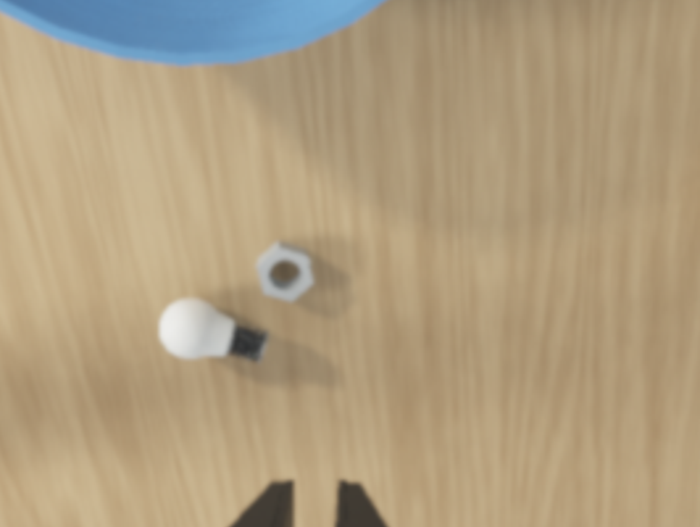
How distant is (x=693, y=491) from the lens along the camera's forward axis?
1.029 feet

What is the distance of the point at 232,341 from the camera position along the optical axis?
249mm

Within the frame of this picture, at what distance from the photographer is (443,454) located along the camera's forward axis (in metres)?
0.293

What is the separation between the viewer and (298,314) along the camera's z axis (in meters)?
0.265

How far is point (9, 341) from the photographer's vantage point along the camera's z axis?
256mm

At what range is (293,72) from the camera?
237mm

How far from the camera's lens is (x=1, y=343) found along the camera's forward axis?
0.841ft
